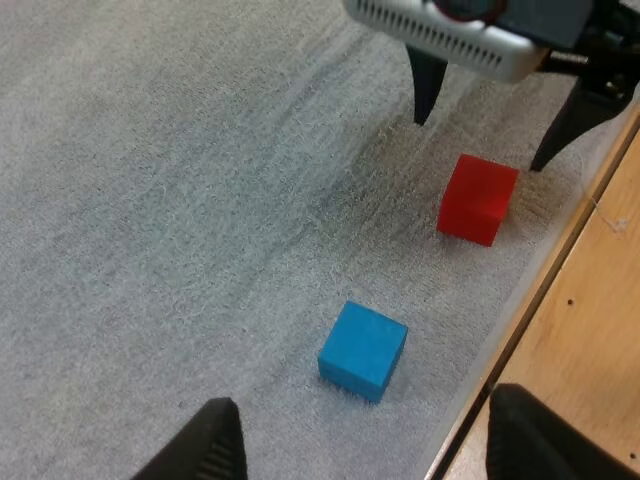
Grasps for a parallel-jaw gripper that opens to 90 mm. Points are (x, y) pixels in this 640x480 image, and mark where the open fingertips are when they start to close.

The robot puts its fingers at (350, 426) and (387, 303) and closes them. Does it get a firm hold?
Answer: Yes

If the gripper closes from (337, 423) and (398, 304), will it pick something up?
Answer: Yes

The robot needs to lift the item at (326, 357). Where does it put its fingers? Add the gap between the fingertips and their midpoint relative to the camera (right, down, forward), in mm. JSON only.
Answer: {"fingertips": [[317, 337], [409, 380]], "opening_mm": 62, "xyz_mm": [18, 66, 373]}

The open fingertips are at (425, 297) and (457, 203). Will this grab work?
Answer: No

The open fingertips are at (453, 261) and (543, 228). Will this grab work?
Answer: No

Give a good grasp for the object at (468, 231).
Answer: [[430, 194], [518, 223]]

